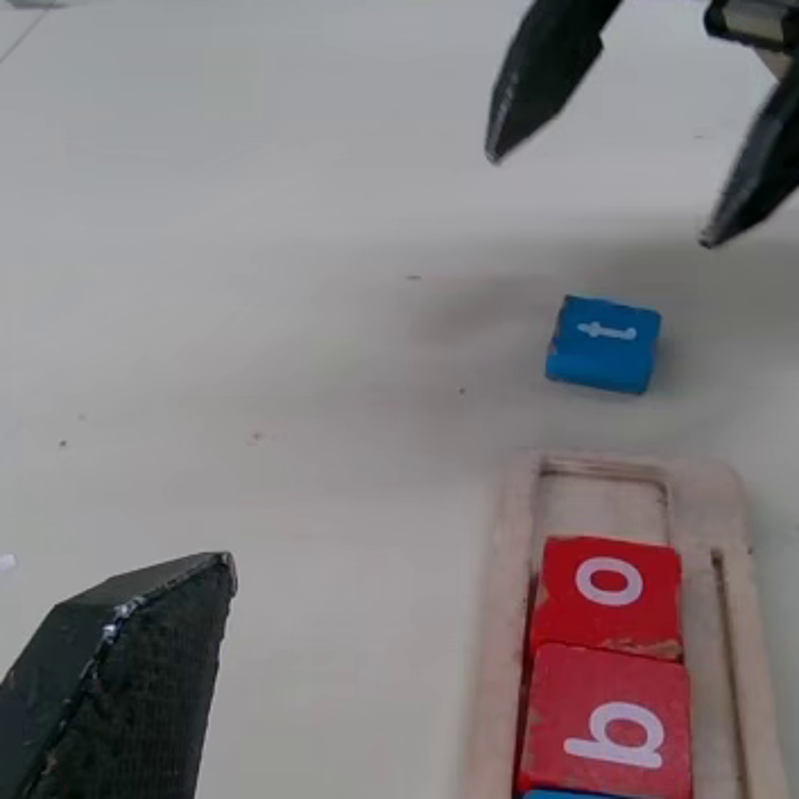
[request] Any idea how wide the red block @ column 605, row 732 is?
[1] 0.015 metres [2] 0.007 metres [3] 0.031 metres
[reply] 3
